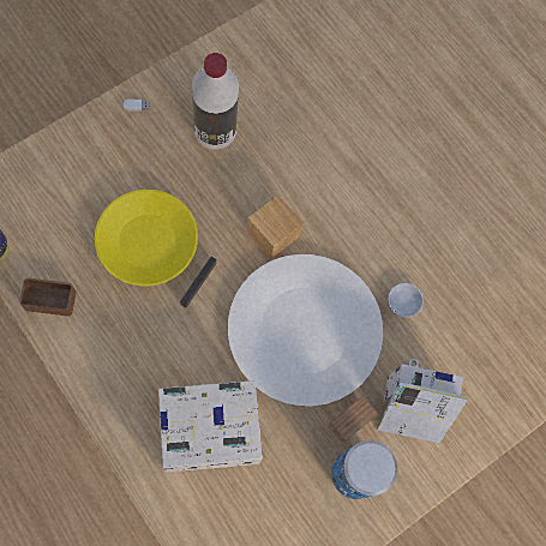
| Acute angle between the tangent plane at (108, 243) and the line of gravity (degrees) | 57 |
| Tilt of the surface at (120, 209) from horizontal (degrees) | 34 |
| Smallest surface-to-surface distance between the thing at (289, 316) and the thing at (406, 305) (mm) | 16 |
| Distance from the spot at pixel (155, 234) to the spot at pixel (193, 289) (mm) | 106 |
